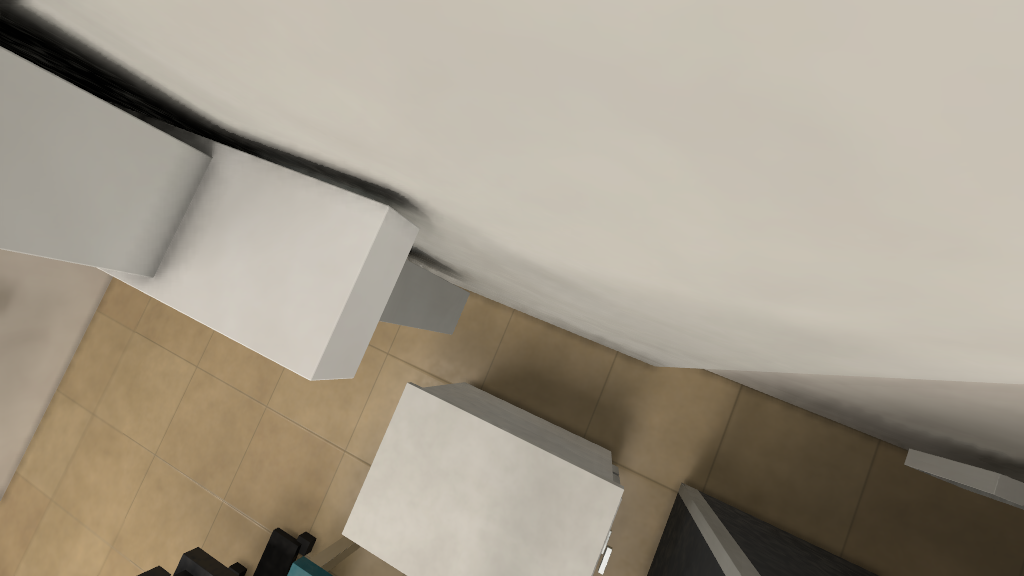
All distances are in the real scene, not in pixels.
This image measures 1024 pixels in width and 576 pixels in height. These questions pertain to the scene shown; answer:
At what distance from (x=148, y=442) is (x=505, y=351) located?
7.921ft

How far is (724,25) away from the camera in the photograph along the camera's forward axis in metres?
0.10

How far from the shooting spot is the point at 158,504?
265.6cm

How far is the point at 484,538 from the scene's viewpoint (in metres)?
1.55

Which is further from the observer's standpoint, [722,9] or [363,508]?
[363,508]

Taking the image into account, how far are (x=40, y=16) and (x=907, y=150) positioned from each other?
0.60 metres

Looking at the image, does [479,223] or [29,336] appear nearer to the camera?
[479,223]

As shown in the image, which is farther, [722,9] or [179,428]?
[179,428]

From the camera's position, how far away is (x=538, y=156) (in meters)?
0.23

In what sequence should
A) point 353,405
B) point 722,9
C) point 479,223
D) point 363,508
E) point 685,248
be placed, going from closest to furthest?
1. point 722,9
2. point 685,248
3. point 479,223
4. point 363,508
5. point 353,405

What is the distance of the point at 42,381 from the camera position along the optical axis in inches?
113.76

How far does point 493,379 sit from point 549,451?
82.2 centimetres

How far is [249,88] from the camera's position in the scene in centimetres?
32.0

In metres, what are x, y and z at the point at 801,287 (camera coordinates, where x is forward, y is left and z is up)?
(0.254, -0.171, 0.000)

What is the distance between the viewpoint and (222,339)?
9.071ft

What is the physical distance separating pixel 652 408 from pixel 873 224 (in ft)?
7.12

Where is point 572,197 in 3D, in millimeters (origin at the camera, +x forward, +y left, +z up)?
(264, -37, 56)

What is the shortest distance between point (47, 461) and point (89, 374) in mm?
624

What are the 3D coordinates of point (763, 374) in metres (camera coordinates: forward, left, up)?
(1.389, -0.815, -0.280)

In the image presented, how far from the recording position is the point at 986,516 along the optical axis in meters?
1.81

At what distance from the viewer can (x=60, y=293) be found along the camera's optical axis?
2805mm

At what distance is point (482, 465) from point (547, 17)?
5.419ft

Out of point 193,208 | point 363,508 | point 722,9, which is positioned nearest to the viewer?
point 722,9
